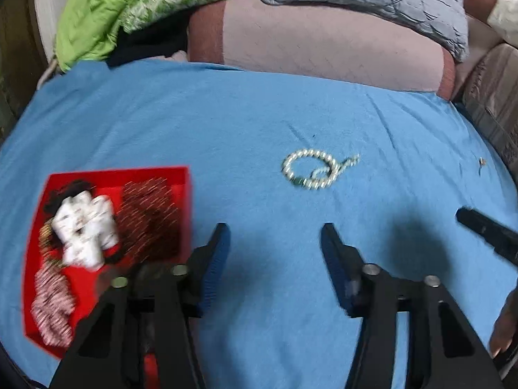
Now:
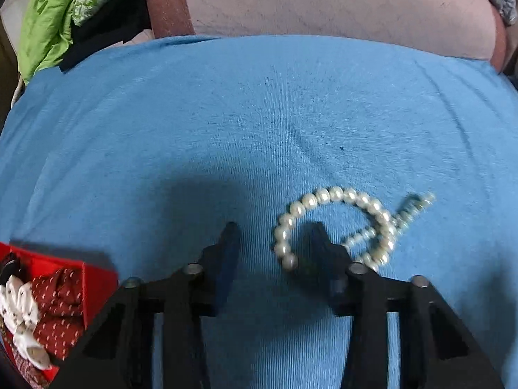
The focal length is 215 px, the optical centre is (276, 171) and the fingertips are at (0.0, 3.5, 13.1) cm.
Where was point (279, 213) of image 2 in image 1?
[284, 158]
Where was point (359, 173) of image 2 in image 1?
[322, 145]
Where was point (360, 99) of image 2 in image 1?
[327, 113]
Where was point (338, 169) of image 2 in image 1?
[312, 143]
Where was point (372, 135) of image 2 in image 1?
[332, 131]
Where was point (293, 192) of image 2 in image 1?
[290, 151]
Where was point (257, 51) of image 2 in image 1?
[268, 83]
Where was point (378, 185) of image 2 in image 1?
[331, 151]
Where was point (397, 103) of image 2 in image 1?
[349, 116]
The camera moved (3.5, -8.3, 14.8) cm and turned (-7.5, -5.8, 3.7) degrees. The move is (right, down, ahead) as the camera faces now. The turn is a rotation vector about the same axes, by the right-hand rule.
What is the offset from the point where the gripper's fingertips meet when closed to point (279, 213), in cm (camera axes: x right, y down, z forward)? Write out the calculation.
Match in image 1: (284, 158)
Lens distortion: small
With the camera's turn undone = (284, 158) rotated by (7.5, 5.8, -3.7) degrees = (304, 128)
Parallax in y = 128 − 213 = -85 px
Pixels from centre = 128 − 171 = -43 px
Depth = (focal length × move down − pixels from centre × move ahead) ÷ parallax = (215 × (-8.3) − (-43) × 14.8) ÷ (-85) = (-1784.5 − (-636.4)) ÷ (-85) = -1148.1 ÷ (-85) = 13.5 cm
Right of the camera = (x − centre x) × depth ÷ focal length = (279 − 276) × 13.5 ÷ 215 = 0.2 cm
Down from the camera = (y − centre y) × depth ÷ focal length = (213 − 171) × 13.5 ÷ 215 = 2.6 cm
Offset = (right, down, depth) − fingertips = (0.2, 2.6, 13.5) − (0.0, 3.5, 13.1) = (0.2, -0.9, 0.4) cm
Between the fingers? maybe
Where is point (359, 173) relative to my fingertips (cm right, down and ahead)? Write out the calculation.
Match in image 1: (322, 145)
Lens distortion: small
With the camera's turn undone = (322, 145) rotated by (7.5, 5.8, -3.7) degrees = (344, 111)
Parallax in y = 111 − 173 = -62 px
Pixels from centre = 111 − 171 = -60 px
Depth = (focal length × move down − pixels from centre × move ahead) ÷ parallax = (215 × (-8.3) − (-60) × 14.8) ÷ (-62) = (-1784.5 − (-888)) ÷ (-62) = -896.5 ÷ (-62) = 14.5 cm
Right of the camera ≈ 5.9 cm
Down from the camera ≈ 0.1 cm
Offset = (right, down, depth) − fingertips = (5.9, 0.1, 14.5) − (0.0, 3.5, 13.1) = (5.9, -3.4, 1.4) cm
Between the fingers? no
